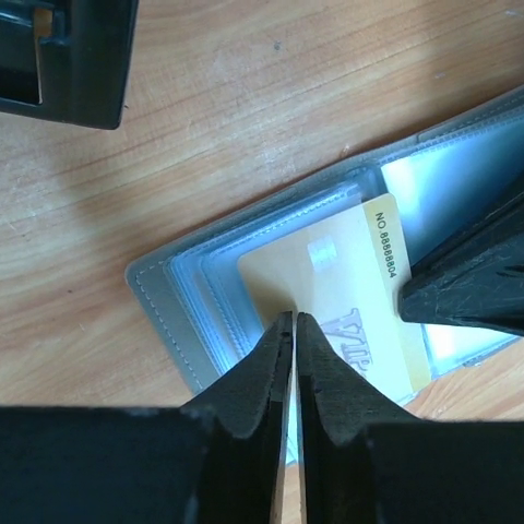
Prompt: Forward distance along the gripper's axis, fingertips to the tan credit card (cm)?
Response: 1.5 cm.

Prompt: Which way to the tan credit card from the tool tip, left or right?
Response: Right, judging by the image.

